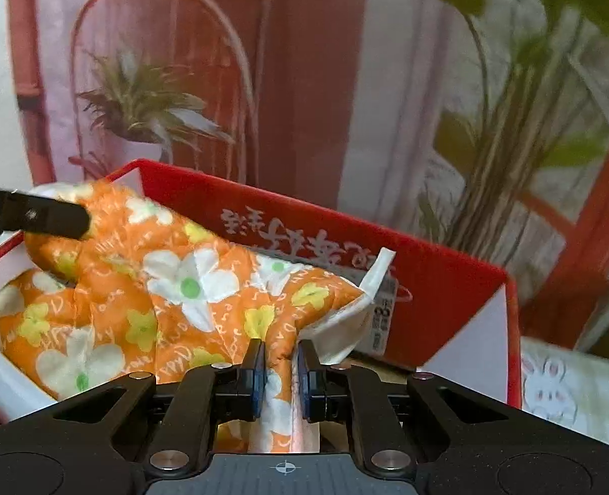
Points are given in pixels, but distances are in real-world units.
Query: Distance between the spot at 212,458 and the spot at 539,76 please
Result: About 0.400 m, straight-line.
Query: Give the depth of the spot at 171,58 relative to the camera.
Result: Maybe 0.426 m.
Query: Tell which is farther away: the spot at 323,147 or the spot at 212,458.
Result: The spot at 323,147 is more distant.
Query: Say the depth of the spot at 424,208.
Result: It's 0.436 m away.
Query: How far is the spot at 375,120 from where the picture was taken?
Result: Looks like 0.391 m.
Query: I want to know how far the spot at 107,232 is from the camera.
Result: Roughly 0.177 m.
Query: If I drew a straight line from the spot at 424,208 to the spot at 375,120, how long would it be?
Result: 0.122 m
